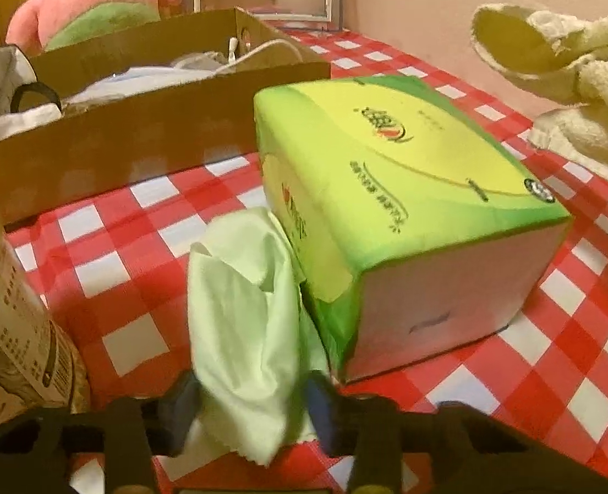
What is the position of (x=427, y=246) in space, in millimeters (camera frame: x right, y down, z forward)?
(36, -1, 117)

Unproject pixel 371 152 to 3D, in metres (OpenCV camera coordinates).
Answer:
(0.024, -0.034, 0.144)

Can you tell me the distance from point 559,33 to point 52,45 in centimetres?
49.0

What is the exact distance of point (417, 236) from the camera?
11.7 cm

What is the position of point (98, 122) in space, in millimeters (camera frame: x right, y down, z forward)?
(-122, -78, 218)

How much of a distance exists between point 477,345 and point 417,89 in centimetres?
13.0

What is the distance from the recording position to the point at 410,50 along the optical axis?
487 millimetres

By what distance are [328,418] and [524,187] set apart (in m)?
0.109

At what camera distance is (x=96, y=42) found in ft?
1.147

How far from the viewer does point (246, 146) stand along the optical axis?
284 mm

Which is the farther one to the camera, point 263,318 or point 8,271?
point 263,318

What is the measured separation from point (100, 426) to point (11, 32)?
0.502 m

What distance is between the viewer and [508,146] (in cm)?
32.8

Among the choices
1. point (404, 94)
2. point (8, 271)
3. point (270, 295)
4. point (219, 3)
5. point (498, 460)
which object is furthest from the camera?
point (219, 3)

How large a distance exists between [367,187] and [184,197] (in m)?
0.158

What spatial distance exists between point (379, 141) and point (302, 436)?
0.116 metres

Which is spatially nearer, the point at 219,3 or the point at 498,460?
the point at 498,460

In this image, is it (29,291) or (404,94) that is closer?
(29,291)

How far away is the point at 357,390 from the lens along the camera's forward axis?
16.6 centimetres

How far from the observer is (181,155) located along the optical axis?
266 mm

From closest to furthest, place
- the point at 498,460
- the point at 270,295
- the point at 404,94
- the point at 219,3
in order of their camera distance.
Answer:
the point at 498,460 → the point at 270,295 → the point at 404,94 → the point at 219,3

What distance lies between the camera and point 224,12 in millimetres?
392

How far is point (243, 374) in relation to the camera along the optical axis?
5.36 inches
